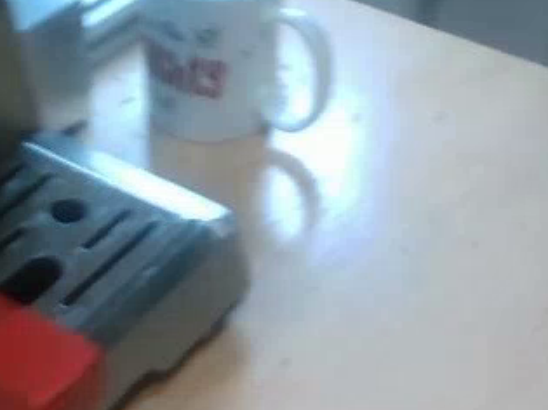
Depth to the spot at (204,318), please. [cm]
approx. 48.4 cm
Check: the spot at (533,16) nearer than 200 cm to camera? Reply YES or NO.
YES
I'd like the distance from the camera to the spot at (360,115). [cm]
approx. 65.4 cm
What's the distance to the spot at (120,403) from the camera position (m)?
approx. 0.467 m
